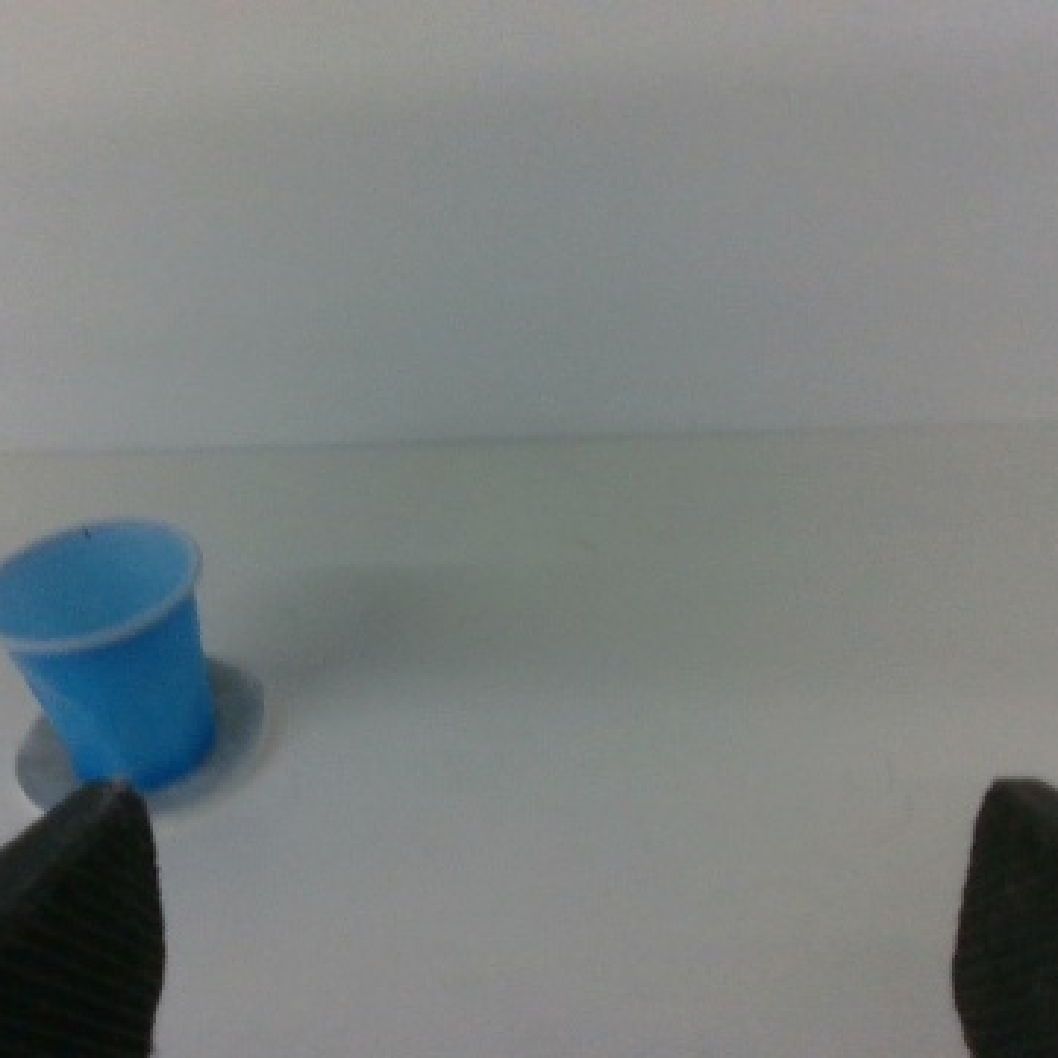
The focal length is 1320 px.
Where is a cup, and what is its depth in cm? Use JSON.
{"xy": [110, 648], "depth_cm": 39.9}
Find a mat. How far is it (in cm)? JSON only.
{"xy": [233, 739], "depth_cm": 47.5}
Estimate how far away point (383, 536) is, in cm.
58.4
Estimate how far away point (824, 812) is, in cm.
42.0
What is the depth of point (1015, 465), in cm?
58.2
